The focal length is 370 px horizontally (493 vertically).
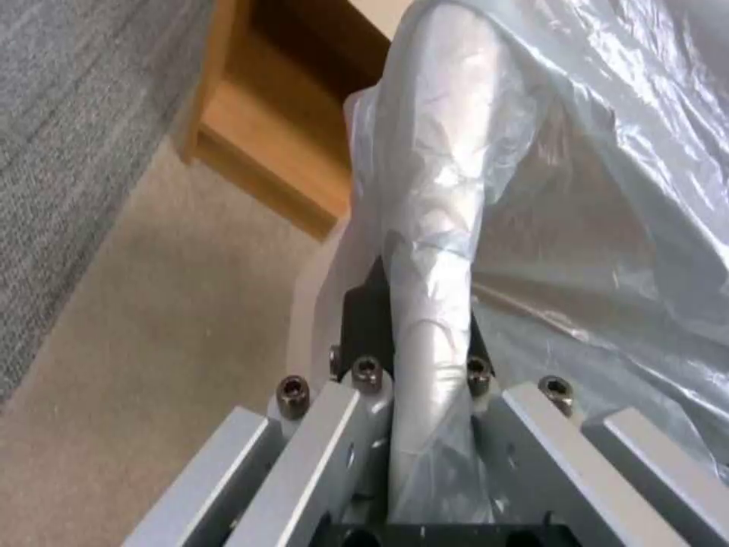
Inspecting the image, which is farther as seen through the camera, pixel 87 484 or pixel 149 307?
pixel 149 307

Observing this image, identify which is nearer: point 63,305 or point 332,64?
point 63,305

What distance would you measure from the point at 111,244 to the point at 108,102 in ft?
0.52

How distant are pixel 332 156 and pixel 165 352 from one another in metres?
0.31

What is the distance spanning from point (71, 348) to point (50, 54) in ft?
0.95

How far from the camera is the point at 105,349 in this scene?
0.38m

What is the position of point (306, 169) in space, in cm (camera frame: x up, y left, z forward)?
(11.3, 8.4, 53.6)

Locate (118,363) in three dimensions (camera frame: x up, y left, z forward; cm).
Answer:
(-6.9, 25.6, 38.4)

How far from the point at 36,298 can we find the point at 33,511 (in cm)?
15.0

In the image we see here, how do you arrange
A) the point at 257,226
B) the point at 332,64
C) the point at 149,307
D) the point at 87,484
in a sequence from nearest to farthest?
the point at 87,484, the point at 149,307, the point at 257,226, the point at 332,64

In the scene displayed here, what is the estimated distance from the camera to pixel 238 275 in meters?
0.49

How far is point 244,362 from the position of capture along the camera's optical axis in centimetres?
44.9

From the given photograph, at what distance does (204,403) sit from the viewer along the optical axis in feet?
1.34

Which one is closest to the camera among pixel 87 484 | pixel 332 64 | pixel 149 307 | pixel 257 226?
pixel 87 484

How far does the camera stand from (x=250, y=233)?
52.2 cm

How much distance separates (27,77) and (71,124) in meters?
0.06

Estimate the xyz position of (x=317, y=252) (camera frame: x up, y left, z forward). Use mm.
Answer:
(25, 73, 566)

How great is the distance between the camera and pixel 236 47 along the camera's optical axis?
531 mm

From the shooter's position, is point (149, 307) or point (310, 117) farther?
point (310, 117)

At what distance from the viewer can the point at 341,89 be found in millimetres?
660

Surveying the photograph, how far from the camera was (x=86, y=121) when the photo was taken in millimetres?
451

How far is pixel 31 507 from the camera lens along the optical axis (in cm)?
31.2
